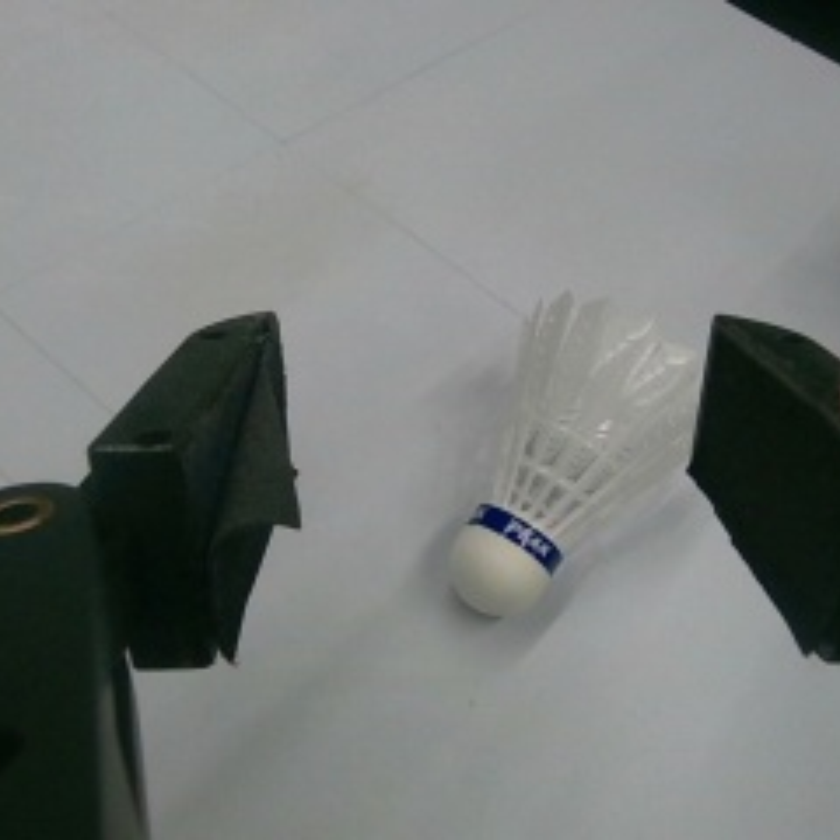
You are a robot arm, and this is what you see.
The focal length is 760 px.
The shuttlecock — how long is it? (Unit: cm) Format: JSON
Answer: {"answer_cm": 7.5}
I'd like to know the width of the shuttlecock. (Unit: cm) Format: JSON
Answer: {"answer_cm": 4.3}
